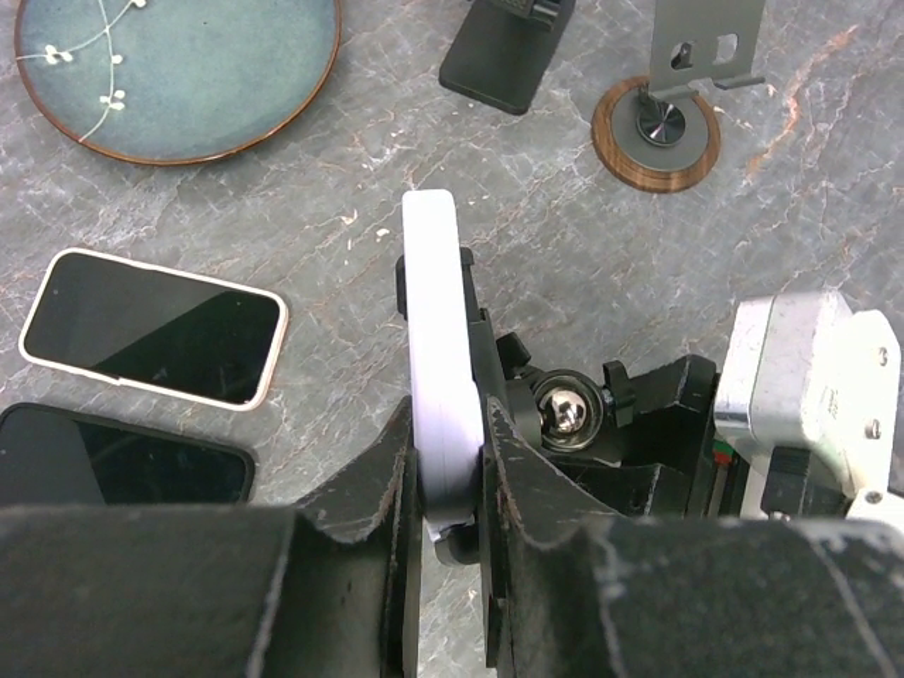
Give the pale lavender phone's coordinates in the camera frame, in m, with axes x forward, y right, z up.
[0.113, -0.005, 0.000]
